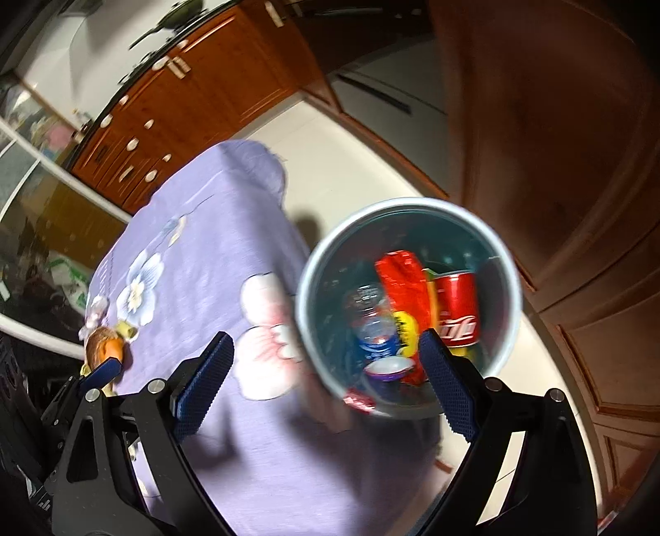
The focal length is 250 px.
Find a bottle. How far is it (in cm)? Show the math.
Pixel: (367, 306)
Endpoints: (353, 329), (392, 316)
Size in pixels = sqrt((392 - 353)^2 + (329 - 316)^2) = 41 px
True size: about 6.3 cm
Distance = focal length * true size / size in pixels = 250 * 6.3 / 41 = 38.4 cm
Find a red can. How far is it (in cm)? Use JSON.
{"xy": [457, 289], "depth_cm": 27.9}
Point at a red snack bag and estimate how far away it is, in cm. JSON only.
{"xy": [399, 270], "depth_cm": 34.5}
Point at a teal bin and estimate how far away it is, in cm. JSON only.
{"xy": [448, 239], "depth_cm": 28.6}
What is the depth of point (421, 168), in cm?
63.9
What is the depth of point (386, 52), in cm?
35.4
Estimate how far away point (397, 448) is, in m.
0.206
